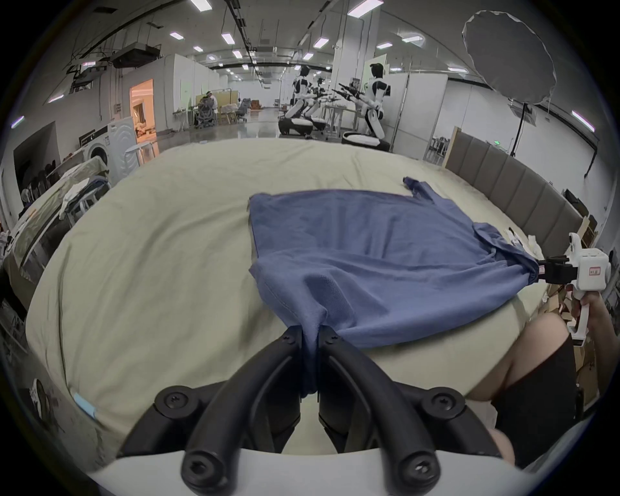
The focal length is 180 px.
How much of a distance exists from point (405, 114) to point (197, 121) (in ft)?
20.79

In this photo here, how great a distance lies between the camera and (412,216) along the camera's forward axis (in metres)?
0.36

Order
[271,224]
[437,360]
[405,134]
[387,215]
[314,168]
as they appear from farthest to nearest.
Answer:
[405,134] > [314,168] > [387,215] > [271,224] > [437,360]

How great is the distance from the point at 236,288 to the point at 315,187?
1.013 feet

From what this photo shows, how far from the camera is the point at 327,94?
3.10 metres

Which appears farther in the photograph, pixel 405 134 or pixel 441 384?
pixel 405 134

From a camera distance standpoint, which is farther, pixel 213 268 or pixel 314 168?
pixel 314 168

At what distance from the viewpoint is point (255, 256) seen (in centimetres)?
23.8

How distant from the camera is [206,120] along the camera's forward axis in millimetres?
4562

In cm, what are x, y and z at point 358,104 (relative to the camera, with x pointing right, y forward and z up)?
(72.2, 211.8, 215.8)

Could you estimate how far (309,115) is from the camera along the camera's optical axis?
4.15m

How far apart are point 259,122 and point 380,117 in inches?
197.22

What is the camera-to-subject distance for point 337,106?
3037 mm

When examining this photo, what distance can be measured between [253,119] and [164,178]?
7.17 meters

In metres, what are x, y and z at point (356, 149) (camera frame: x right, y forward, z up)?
(0.255, 0.893, 0.544)

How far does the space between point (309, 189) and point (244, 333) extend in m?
0.33

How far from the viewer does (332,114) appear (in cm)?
368.4

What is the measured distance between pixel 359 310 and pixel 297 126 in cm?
400.0

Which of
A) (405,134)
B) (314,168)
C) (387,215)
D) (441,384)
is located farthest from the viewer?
(405,134)

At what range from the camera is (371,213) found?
0.34 m

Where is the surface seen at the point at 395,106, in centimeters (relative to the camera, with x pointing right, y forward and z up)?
(169.2, 265.5, 283.7)

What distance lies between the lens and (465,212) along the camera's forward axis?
1.623 feet

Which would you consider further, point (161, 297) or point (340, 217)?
point (340, 217)
